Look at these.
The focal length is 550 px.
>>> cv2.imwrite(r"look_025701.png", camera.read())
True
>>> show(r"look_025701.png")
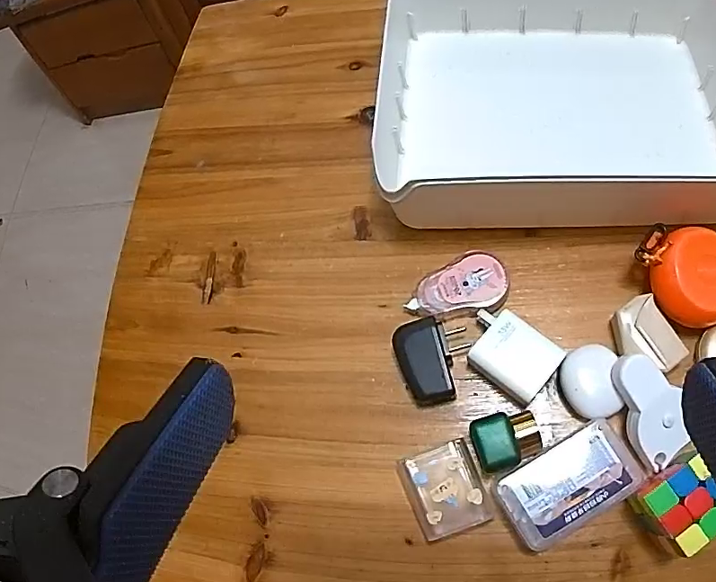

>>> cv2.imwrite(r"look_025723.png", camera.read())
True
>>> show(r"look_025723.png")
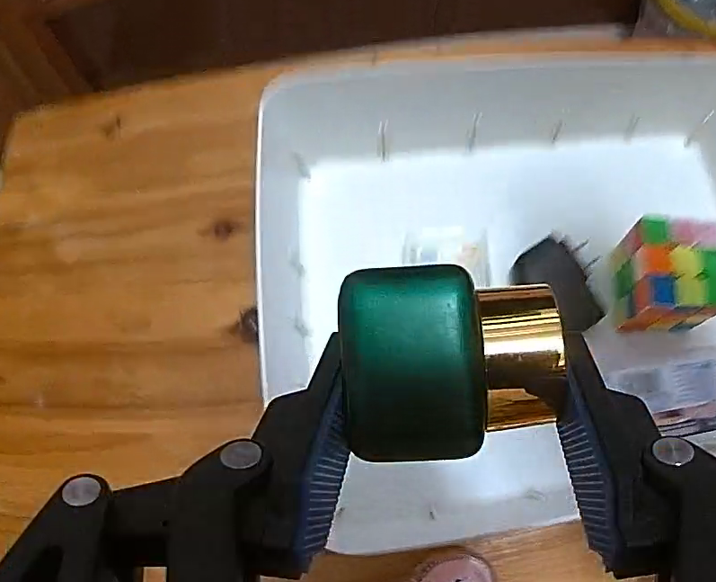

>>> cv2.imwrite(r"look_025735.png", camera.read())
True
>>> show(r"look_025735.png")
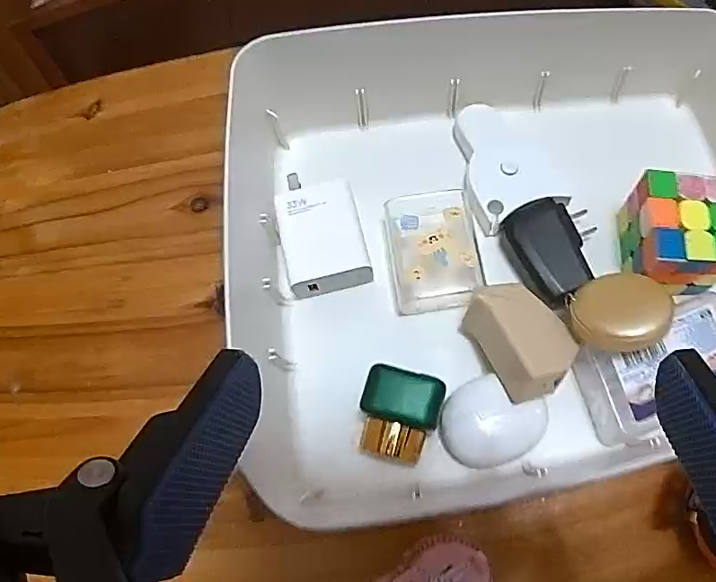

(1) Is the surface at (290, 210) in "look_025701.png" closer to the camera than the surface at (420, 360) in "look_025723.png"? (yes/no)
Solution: No
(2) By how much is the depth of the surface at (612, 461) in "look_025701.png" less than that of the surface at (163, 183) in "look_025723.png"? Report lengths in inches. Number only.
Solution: 2.0
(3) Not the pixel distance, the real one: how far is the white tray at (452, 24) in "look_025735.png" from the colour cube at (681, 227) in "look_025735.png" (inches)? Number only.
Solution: 6.3
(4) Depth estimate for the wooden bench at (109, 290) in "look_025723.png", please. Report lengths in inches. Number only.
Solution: 13.4
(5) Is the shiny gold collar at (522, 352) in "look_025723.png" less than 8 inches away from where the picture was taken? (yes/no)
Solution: Yes
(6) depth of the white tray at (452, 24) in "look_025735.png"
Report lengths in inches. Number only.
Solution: 10.3
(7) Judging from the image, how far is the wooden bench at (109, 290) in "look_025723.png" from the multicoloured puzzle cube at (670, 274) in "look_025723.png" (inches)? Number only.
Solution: 13.3
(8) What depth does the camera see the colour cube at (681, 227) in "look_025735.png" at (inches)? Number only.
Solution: 9.5
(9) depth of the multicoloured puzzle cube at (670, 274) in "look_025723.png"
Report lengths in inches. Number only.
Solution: 10.2
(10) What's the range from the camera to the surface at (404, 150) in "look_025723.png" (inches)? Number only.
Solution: 13.5
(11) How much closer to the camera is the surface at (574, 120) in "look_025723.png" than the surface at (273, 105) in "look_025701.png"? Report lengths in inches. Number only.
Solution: 7.1
